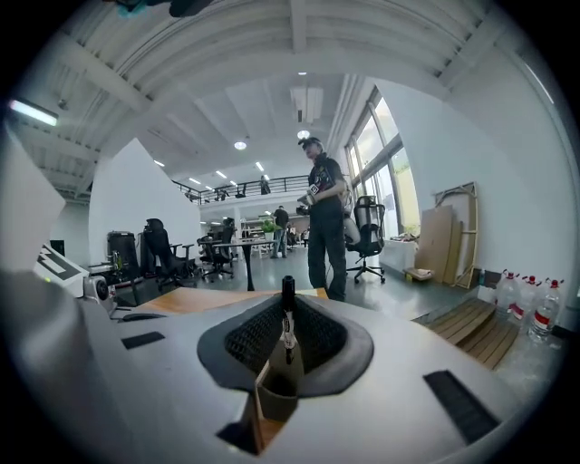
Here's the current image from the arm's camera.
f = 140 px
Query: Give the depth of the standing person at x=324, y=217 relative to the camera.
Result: 4.2 feet
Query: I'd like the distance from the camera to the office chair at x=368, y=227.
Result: 5.8 feet
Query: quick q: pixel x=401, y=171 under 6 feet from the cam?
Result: nope
